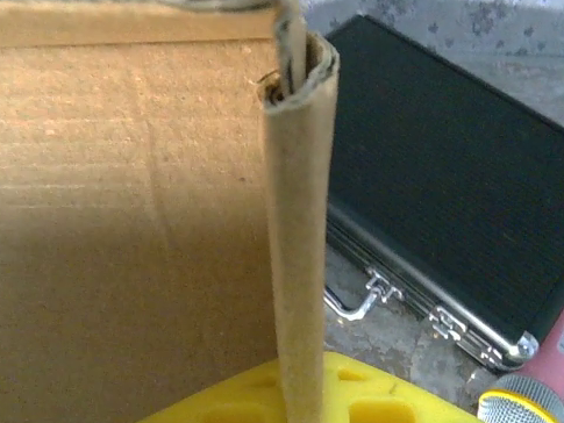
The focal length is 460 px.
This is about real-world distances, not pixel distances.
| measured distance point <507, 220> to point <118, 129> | 30.8 cm |
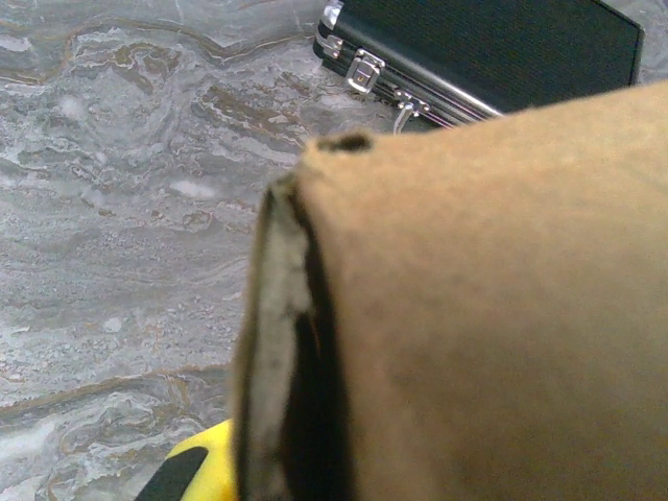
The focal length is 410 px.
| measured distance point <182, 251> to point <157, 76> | 15.2 cm |
